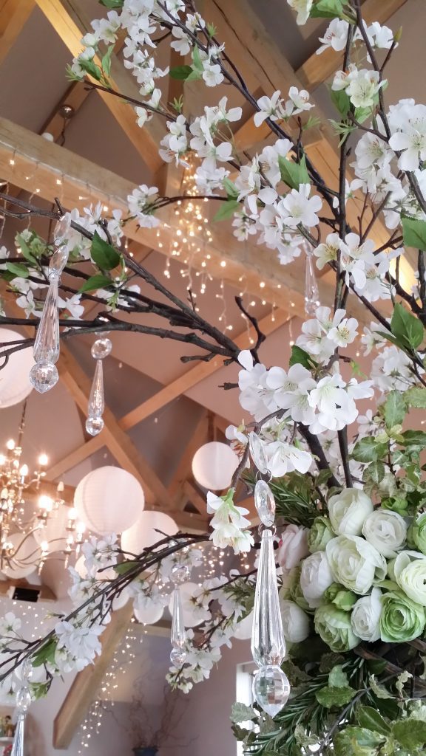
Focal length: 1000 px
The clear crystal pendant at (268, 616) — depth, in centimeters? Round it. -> 73
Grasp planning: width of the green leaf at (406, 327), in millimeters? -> 24
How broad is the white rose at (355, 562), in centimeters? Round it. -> 5
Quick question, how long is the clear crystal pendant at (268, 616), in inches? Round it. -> 7
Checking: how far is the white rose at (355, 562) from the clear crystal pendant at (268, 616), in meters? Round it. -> 0.11
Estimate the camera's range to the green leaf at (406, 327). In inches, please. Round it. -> 32
